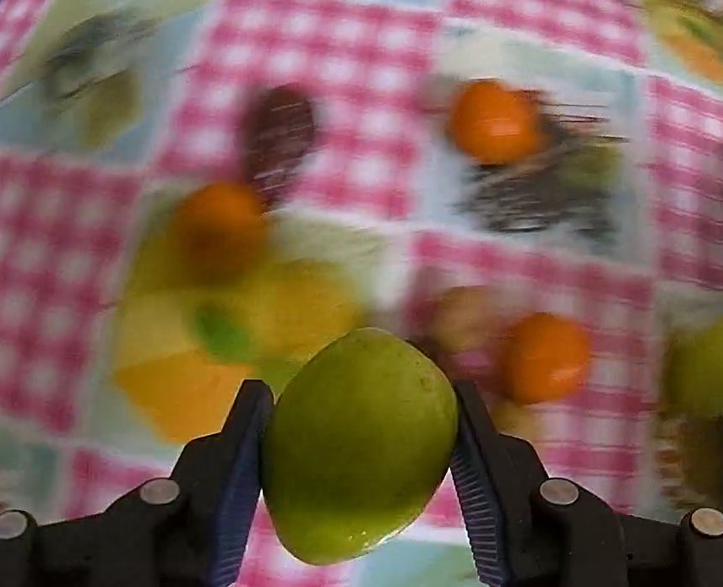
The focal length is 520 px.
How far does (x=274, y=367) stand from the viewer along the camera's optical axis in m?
0.202

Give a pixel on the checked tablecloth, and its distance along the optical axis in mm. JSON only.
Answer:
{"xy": [335, 51], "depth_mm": 240}

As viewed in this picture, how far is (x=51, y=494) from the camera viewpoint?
0.598ft

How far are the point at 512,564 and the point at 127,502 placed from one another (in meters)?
0.059

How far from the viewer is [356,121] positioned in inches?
9.11

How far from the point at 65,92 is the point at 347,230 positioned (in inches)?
6.77

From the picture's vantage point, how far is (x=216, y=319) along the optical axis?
20.6cm

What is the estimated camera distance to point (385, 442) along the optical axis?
9.3 cm

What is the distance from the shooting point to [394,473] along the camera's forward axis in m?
0.092

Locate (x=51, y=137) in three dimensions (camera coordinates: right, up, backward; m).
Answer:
(-0.159, 0.077, -0.222)

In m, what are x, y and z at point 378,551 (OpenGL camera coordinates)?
(0.007, -0.101, -0.185)

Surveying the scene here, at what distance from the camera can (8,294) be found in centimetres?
20.2

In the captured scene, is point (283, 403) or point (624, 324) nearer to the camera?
point (283, 403)

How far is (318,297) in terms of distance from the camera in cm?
21.0

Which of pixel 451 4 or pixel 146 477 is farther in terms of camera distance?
pixel 451 4

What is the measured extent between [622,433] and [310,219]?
16.6 cm

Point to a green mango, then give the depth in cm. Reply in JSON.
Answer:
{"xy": [361, 444], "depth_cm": 9.3}

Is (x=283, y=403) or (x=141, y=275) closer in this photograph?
(x=283, y=403)

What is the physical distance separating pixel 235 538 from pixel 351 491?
0.077 ft
